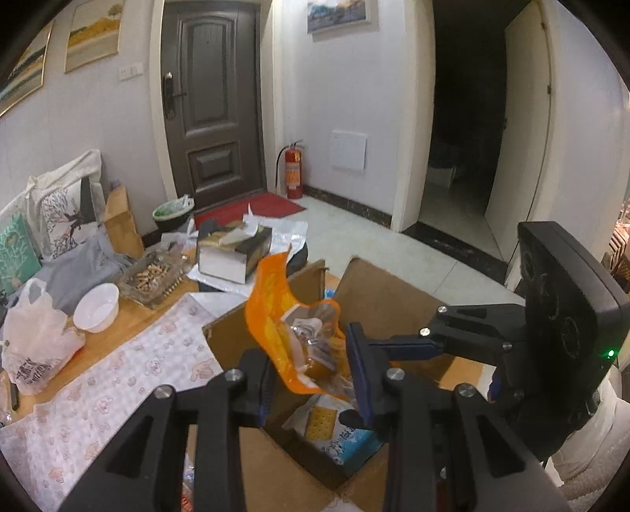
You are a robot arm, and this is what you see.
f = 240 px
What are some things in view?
Door, fire extinguisher, cardboard box, plastic bag, white bowl, cushions, red mat

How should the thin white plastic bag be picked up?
Grip it by its handles and lift gently so it doesn't tear.

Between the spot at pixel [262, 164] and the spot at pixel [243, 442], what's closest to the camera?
The spot at pixel [243, 442]

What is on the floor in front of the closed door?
A red mat

